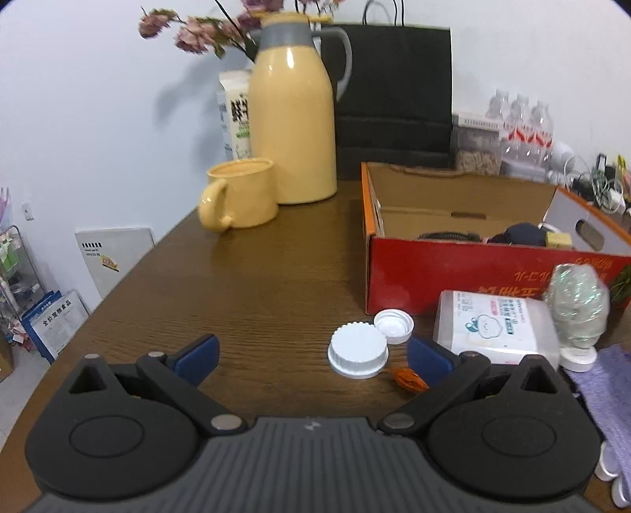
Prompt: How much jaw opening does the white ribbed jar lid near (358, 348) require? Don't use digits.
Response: Four centimetres.

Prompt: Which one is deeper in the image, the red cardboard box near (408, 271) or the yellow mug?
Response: The yellow mug.

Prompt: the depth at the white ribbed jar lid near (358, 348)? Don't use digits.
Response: Eighteen centimetres.

